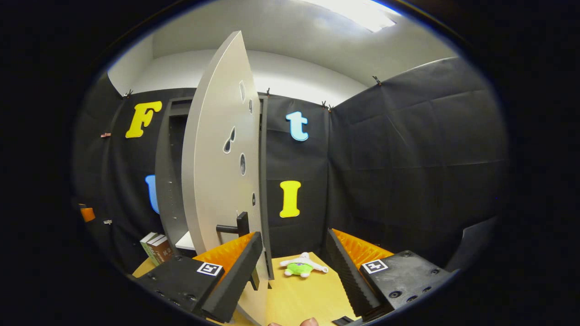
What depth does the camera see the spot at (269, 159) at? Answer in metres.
0.992 metres.
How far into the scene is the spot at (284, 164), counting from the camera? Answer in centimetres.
104.6 centimetres.
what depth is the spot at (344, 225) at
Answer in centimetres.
100.7 centimetres.
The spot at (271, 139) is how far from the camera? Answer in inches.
39.7 inches.
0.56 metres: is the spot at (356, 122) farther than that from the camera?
Yes.
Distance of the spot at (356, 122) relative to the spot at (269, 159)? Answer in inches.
27.6 inches.
